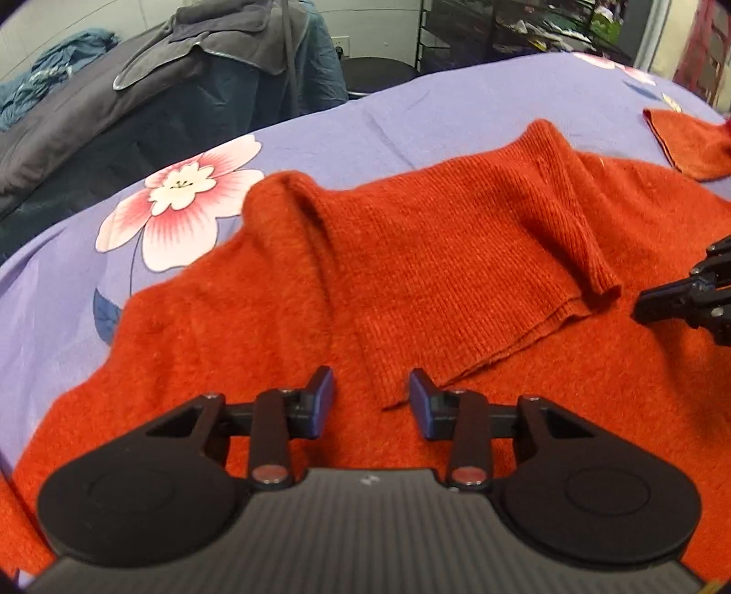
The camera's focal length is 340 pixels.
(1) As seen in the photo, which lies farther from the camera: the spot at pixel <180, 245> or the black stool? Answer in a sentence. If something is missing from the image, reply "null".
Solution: When the spot at pixel <180, 245> and the black stool are compared by camera distance, the farther is the black stool.
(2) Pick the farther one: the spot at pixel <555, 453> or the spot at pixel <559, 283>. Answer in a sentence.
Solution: Looking at the spot at pixel <555, 453> and the spot at pixel <559, 283>, the one further back is the spot at pixel <559, 283>.
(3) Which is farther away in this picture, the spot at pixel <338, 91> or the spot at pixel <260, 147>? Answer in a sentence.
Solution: Looking at the spot at pixel <338, 91> and the spot at pixel <260, 147>, the one further back is the spot at pixel <338, 91>.
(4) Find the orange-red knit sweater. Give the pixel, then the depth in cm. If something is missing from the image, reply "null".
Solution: <457, 256>, 17.5 centimeters
